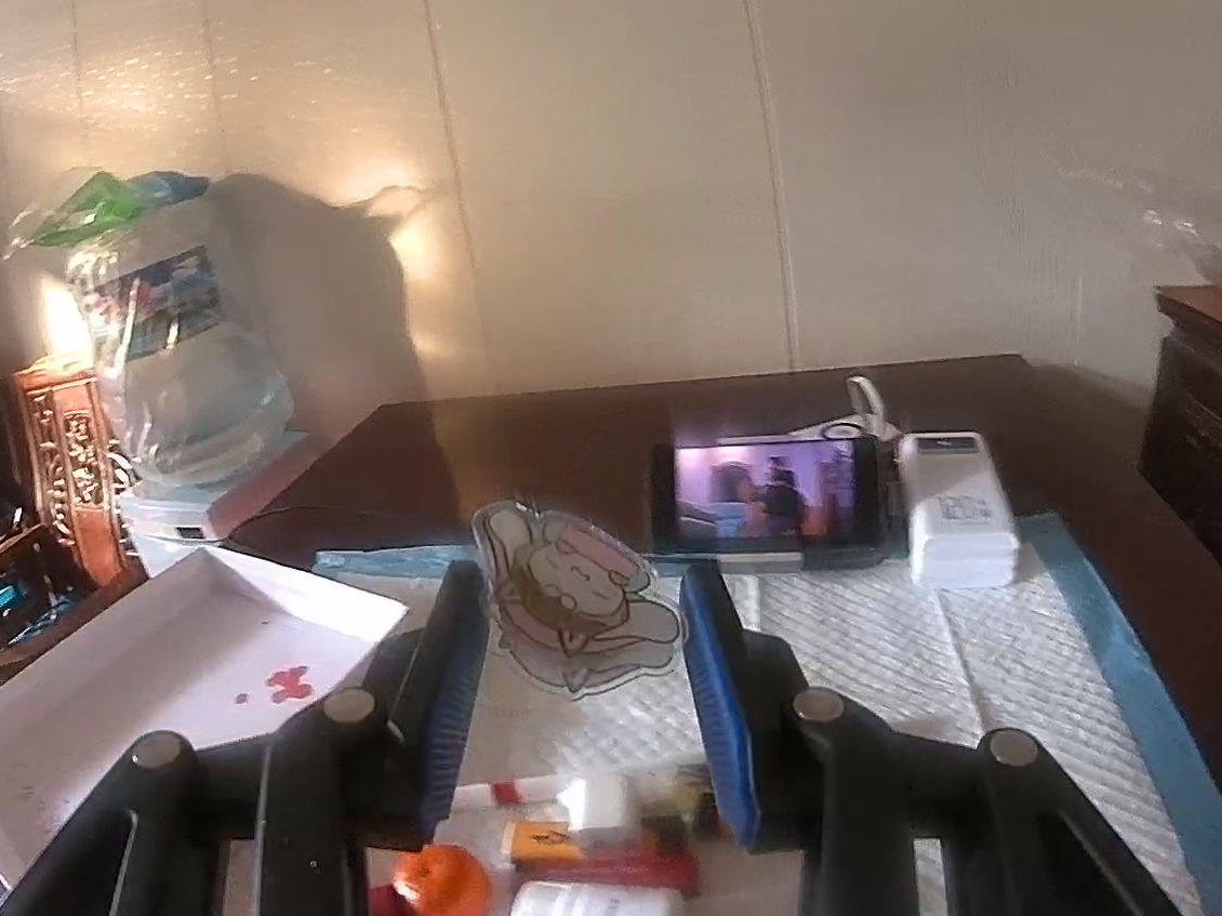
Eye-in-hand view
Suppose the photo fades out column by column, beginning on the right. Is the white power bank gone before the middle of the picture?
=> yes
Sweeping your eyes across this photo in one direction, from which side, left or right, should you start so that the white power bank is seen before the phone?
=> right
